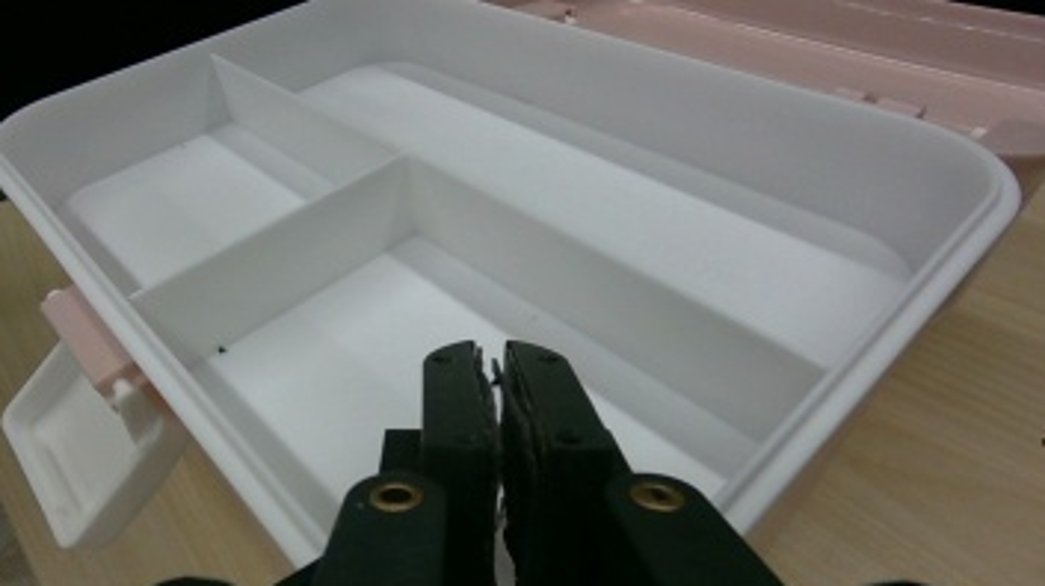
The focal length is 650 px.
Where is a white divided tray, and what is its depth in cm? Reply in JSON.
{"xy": [697, 146], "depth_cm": 17.7}
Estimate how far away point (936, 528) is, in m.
0.212
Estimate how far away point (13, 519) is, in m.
0.247
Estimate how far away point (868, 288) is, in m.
0.141
